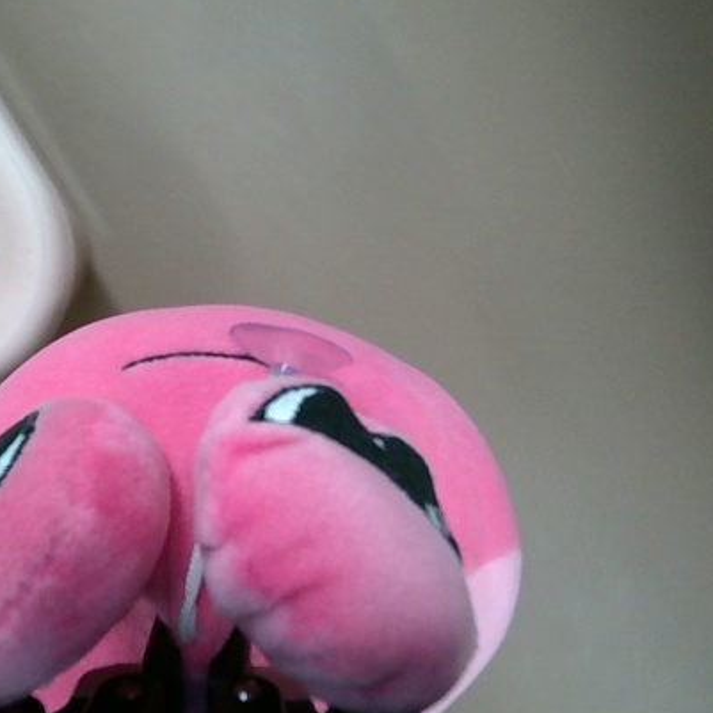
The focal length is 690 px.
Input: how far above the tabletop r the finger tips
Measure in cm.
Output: 27.9
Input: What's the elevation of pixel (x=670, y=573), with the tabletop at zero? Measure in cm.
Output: 0.0
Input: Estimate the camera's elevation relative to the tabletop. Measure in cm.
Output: 43.0
